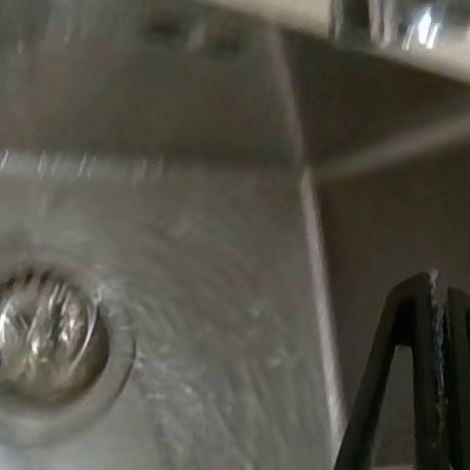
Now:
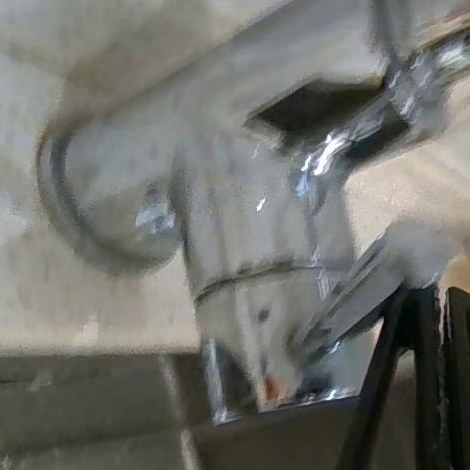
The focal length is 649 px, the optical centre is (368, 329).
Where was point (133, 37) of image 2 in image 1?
out of view
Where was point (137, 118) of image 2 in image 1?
out of view
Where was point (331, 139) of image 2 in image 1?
out of view
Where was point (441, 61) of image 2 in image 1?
out of view
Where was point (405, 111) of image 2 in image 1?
out of view
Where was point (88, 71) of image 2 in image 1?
out of view
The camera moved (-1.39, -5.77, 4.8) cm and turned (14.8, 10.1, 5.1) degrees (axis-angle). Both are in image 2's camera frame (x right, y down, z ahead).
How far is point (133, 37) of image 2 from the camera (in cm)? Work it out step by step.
Match in image 1: out of view, so can't triangulate
Depth by eye ≈ 18.9 cm
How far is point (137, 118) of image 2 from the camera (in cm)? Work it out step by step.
Match in image 1: out of view, so can't triangulate
Depth by eye ≈ 18.0 cm
